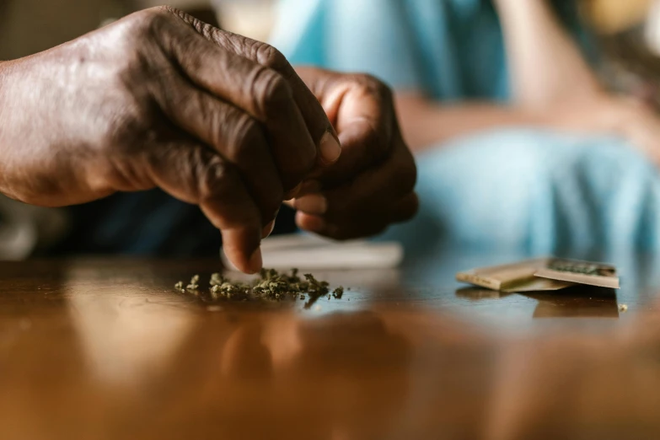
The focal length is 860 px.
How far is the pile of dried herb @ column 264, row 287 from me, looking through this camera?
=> 431 millimeters
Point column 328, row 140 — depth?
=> 409 millimeters
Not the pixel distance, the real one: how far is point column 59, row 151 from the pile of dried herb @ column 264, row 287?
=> 120 millimeters
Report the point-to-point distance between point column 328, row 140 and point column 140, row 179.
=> 93 millimeters
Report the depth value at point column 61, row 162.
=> 376 millimeters
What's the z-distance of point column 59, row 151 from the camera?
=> 375 millimeters
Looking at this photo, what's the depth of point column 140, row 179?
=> 367 millimeters
